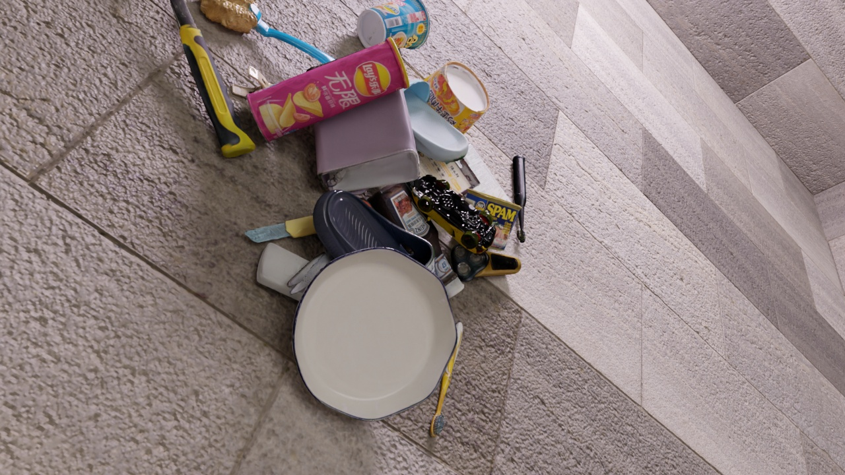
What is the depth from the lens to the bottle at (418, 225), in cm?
92.5
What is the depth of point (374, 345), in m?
0.71
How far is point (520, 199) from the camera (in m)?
1.17
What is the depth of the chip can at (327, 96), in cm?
82.4
